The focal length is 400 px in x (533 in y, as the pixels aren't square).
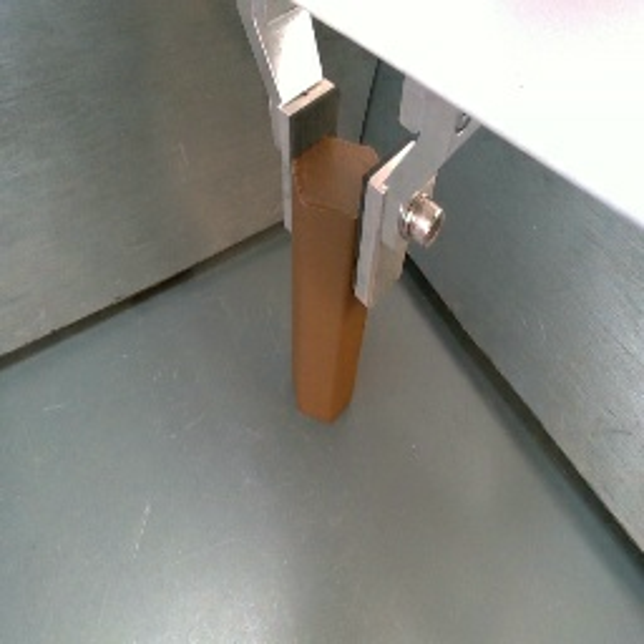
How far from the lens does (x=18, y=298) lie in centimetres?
19.6

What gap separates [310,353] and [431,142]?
0.09 metres

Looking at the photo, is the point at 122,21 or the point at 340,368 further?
the point at 122,21

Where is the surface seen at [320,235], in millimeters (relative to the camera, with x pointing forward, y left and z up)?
(131, -2, 22)

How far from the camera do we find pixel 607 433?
17.6 cm

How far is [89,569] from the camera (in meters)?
0.16

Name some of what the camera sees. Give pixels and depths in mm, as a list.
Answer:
- grey desk (202,506): 176 mm

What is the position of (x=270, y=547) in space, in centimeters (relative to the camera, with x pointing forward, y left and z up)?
(16.9, 1.9, -7.2)

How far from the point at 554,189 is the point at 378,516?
15.1 centimetres

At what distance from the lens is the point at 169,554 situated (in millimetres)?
166

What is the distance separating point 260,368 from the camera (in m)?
0.21

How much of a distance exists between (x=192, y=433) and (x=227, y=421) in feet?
0.06

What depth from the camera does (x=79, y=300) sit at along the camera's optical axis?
0.681 ft

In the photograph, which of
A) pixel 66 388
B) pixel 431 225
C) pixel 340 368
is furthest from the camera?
pixel 66 388

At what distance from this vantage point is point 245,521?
174 mm

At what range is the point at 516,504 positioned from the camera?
18.5cm

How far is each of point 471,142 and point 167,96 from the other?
0.17 m

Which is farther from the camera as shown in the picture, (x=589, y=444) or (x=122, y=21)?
(x=122, y=21)
